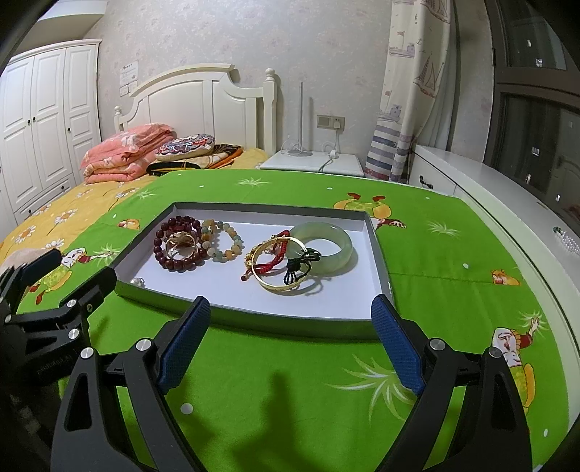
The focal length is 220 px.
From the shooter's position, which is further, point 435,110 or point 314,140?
point 314,140

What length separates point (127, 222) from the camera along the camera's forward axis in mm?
322

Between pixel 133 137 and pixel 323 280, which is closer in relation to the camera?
pixel 323 280

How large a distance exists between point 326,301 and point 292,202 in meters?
0.213

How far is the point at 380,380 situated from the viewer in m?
0.136

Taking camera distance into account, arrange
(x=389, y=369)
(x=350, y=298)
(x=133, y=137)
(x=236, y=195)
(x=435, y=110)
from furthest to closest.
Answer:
(x=133, y=137), (x=435, y=110), (x=236, y=195), (x=350, y=298), (x=389, y=369)

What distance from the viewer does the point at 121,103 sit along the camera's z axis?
4.288ft

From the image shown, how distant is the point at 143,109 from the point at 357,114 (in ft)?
5.415

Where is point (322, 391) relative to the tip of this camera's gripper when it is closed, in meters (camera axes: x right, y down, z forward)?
(0.021, 0.072, 0.004)

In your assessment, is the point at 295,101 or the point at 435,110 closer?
the point at 435,110

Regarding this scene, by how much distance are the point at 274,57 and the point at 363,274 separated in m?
1.430

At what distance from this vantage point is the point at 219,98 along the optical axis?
1.214 m

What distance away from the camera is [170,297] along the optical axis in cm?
16.6

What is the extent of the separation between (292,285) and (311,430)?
130 millimetres

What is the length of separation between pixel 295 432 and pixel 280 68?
1.534 m

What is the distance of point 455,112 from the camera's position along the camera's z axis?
2.121 ft

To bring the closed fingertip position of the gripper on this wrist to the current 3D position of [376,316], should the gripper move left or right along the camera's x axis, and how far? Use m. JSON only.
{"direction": "right", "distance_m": 0.040}

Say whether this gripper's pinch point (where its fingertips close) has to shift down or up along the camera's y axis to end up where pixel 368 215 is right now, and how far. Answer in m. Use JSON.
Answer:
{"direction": "up", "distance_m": 0.068}

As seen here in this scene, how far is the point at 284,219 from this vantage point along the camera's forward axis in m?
0.301

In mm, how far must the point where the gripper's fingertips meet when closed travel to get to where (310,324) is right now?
41

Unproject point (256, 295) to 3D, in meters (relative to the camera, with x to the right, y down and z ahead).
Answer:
(-0.033, 0.053, 0.207)

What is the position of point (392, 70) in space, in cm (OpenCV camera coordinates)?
(49.7, -82.9, 78.2)

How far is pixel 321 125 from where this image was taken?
1257 millimetres

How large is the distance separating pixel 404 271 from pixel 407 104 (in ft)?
2.538

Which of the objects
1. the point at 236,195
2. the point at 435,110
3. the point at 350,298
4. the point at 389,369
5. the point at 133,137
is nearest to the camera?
the point at 389,369

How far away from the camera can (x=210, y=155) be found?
1.117 m

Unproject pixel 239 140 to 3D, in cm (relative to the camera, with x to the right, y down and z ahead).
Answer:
(-35.0, -66.4, 137.2)
